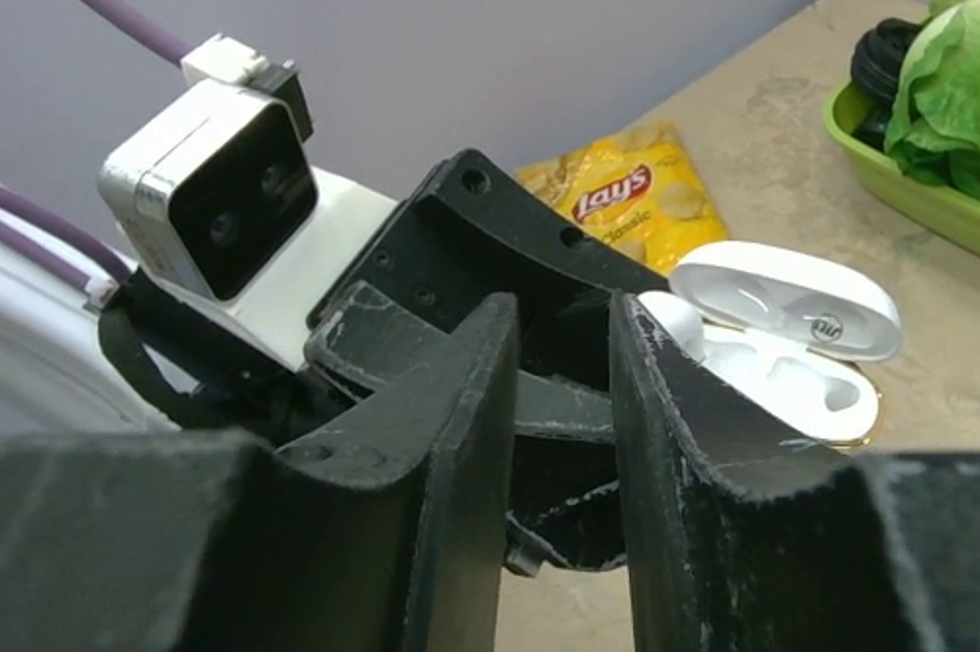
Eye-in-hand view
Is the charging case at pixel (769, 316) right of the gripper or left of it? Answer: Right
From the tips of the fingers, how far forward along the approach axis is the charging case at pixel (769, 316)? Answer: 14 millimetres
